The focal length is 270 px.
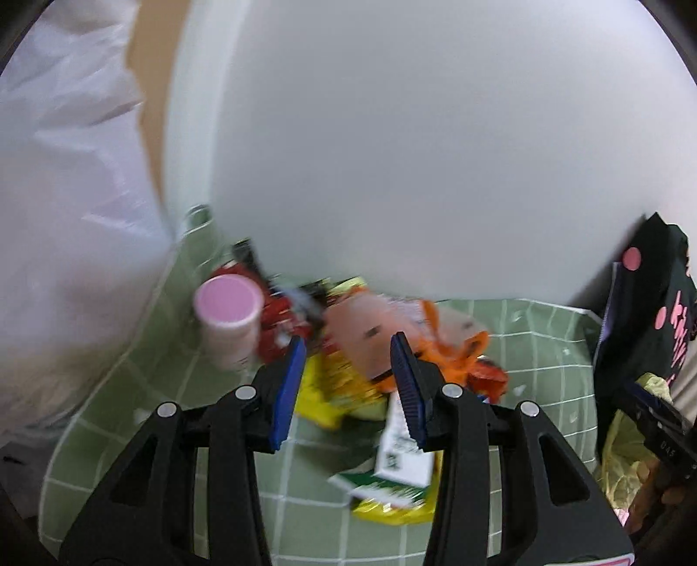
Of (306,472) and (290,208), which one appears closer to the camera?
(306,472)

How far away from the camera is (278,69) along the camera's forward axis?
0.497ft

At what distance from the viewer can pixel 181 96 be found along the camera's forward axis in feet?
0.409

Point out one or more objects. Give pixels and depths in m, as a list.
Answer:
- green-and-white carton (399, 474): 0.131 m
- green checked mat (544, 348): 0.266 m
- pink-lidded cup (229, 317): 0.159 m
- white wall (435, 152): 0.196 m

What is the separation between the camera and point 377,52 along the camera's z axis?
14.3cm

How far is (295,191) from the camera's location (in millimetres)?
222

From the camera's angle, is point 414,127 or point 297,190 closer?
point 414,127

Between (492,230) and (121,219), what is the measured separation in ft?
1.001

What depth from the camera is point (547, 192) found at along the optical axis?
8.11 inches

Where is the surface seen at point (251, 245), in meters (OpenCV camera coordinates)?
(-0.095, -0.033, 0.255)

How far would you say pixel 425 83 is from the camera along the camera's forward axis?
0.158 meters

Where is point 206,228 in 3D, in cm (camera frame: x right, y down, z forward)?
(-10.9, -3.9, 18.6)

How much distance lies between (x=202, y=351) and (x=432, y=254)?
0.767 feet

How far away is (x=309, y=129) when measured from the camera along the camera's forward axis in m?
0.187

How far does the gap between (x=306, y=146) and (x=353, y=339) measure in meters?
0.154

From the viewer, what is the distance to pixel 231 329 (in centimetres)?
15.6

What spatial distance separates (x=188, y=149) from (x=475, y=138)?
0.232m

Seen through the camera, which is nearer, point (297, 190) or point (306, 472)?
point (306, 472)
